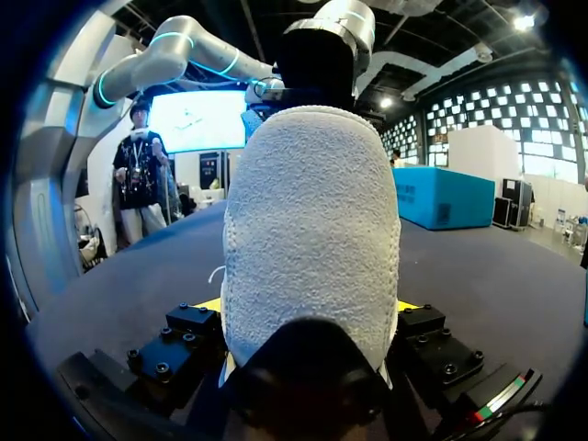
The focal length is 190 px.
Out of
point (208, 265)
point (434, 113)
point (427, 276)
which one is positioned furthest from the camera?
point (434, 113)

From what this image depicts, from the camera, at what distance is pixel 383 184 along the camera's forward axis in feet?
0.21

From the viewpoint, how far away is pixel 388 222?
0.205 feet

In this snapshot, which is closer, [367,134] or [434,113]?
[367,134]

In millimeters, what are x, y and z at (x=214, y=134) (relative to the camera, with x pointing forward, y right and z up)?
(1586, -901, 892)

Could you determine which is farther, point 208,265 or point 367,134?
point 208,265

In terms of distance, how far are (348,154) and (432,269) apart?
0.22 metres

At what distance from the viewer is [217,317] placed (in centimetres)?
8.1

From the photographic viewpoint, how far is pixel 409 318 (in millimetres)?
72

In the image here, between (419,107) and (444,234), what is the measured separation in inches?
281.12

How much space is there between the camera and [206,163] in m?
3.90

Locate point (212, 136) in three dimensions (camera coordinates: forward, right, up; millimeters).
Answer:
(1584, -917, 873)

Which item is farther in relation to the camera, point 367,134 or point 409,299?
point 409,299

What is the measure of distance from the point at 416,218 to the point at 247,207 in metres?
0.47

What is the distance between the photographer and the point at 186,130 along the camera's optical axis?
4.749 ft

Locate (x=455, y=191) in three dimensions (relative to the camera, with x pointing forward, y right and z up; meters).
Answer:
(0.352, 0.349, 0.081)

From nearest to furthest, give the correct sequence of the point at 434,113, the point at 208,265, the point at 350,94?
1. the point at 350,94
2. the point at 208,265
3. the point at 434,113

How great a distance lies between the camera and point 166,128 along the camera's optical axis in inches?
52.92

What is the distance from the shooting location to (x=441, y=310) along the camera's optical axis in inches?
5.14

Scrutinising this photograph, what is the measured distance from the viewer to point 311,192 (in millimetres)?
59

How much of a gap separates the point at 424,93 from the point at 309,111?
23.601 feet

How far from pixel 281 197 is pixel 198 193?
4494 mm

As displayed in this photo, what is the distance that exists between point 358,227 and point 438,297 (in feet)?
0.53
